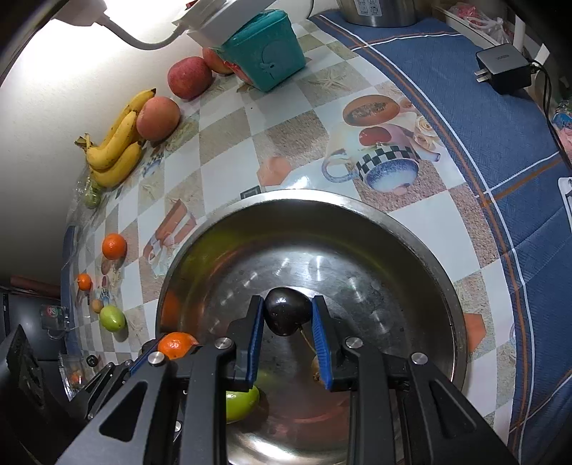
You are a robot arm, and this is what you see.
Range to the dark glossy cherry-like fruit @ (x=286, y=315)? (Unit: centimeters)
11.4 centimeters
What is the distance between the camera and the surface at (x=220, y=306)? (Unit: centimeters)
17.8 centimeters
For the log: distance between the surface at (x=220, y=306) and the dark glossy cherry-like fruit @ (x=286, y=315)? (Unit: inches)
3.4 inches
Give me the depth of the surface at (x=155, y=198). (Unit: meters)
0.247 meters
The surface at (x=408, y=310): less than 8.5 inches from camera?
yep
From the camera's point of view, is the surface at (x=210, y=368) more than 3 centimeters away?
yep
